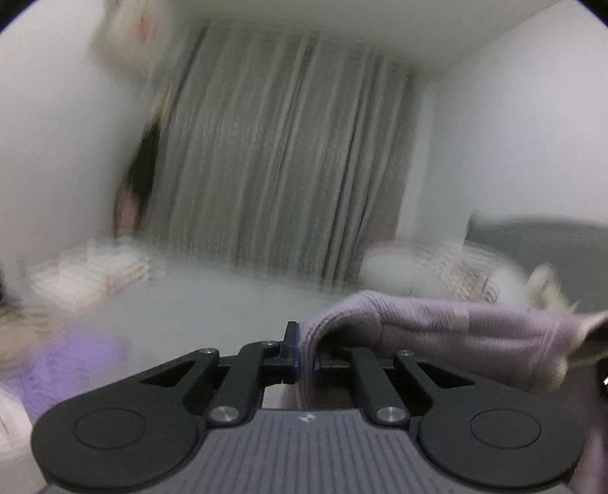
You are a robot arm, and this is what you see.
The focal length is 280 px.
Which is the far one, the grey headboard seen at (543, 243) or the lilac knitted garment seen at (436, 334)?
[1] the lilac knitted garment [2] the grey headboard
2
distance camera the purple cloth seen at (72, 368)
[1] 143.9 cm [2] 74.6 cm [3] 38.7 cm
3
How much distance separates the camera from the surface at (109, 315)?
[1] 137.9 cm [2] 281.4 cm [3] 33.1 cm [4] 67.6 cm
4
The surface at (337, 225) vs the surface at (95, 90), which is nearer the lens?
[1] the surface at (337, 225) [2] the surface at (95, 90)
2
